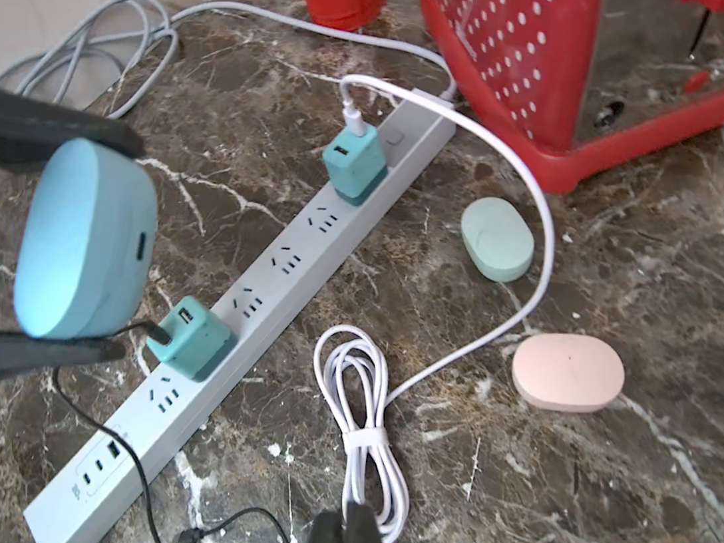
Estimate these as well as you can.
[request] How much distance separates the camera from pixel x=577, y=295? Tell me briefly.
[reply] The depth of pixel x=577, y=295 is 313 mm.
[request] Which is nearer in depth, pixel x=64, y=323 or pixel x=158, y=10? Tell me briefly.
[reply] In the depth comparison of pixel x=64, y=323 and pixel x=158, y=10, the closer one is pixel x=64, y=323.
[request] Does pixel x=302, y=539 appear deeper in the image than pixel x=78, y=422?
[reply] no
